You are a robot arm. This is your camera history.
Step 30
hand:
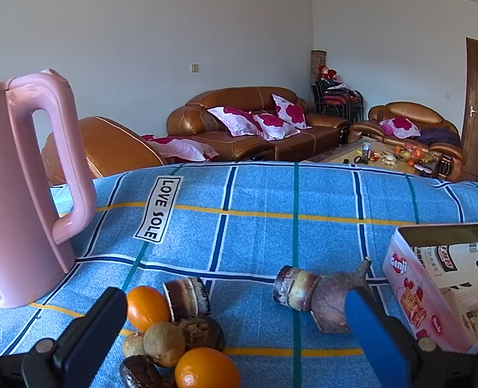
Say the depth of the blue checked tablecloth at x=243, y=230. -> 27.9 cm
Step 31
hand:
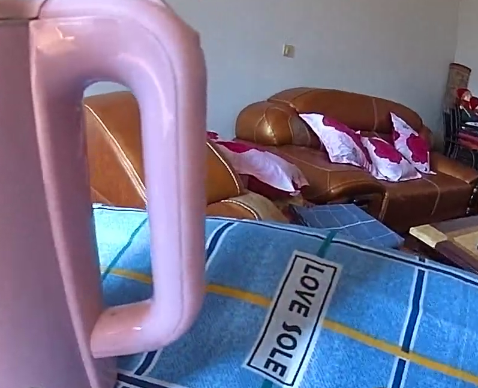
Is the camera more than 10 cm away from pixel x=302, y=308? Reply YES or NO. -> YES
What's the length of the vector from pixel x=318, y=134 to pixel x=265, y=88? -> 58.6 cm
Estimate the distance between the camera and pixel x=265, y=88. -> 253.1 cm
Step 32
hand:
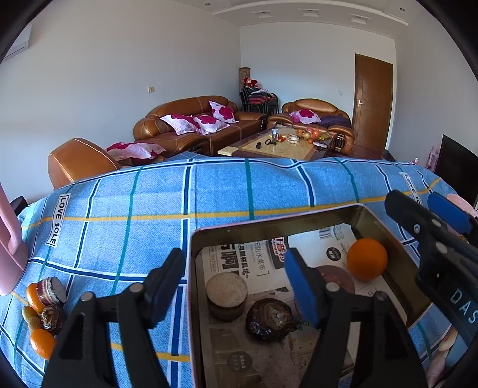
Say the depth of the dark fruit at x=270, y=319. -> 11.2 cm
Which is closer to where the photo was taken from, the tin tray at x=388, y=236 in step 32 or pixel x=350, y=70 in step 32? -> The tin tray at x=388, y=236 in step 32
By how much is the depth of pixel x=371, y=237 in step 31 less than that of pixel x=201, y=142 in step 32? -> 66.7 cm
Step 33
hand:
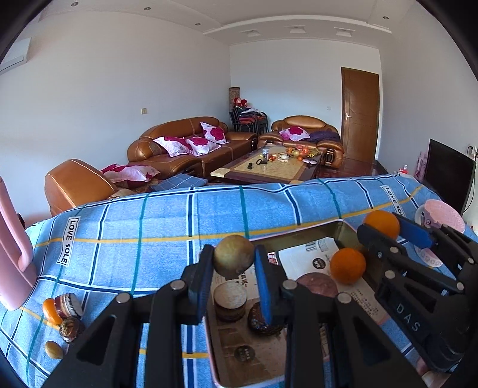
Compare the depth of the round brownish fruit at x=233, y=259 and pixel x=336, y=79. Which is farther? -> Pixel x=336, y=79
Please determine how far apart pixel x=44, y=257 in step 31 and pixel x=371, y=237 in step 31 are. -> 122.1 cm
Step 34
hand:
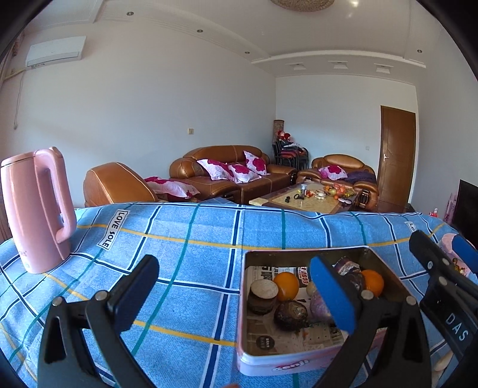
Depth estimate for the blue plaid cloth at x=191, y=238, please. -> 29.5 cm
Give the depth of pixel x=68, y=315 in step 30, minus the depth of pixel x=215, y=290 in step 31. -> -7.1 cm
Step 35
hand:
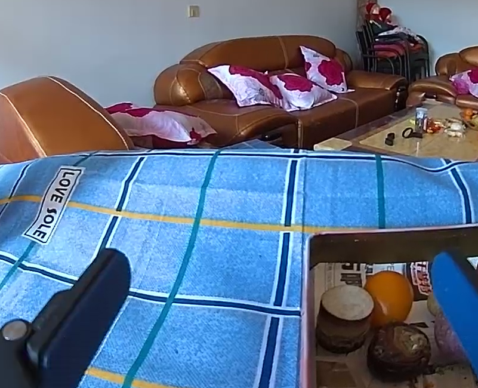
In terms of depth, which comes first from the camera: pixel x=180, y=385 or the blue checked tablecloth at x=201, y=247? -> Pixel x=180, y=385
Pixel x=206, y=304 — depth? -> 25.6 cm
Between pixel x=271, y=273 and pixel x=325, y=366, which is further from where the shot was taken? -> Pixel x=271, y=273
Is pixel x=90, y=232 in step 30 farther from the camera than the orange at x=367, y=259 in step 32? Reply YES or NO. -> YES
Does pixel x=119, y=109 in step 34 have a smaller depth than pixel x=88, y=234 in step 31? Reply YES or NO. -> NO
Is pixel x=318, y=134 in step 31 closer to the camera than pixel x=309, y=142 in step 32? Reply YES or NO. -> NO
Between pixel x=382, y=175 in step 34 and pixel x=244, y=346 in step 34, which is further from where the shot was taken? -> Pixel x=382, y=175 in step 34
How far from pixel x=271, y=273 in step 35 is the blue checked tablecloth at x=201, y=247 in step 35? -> 6.3 cm
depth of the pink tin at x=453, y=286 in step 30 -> 19.3 cm
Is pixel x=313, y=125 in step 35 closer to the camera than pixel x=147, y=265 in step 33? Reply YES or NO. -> NO
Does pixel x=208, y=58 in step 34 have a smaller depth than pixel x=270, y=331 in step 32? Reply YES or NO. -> NO
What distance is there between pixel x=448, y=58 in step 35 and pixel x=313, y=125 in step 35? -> 216.0 cm
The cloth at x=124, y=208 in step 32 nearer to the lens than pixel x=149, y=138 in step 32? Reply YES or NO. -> YES
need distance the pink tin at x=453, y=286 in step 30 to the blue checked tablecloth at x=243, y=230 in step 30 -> 24.2 cm
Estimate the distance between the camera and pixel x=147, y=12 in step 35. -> 228.3 cm
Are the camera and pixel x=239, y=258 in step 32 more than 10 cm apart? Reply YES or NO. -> YES
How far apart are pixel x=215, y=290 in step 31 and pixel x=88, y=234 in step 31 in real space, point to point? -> 11.2 cm
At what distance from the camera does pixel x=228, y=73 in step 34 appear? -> 278.3 cm
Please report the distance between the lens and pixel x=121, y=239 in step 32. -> 19.6 cm
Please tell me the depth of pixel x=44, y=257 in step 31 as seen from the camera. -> 13.6 cm
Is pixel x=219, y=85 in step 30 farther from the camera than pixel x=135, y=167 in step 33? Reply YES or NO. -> YES
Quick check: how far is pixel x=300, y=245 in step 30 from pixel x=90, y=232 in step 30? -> 25.3 cm
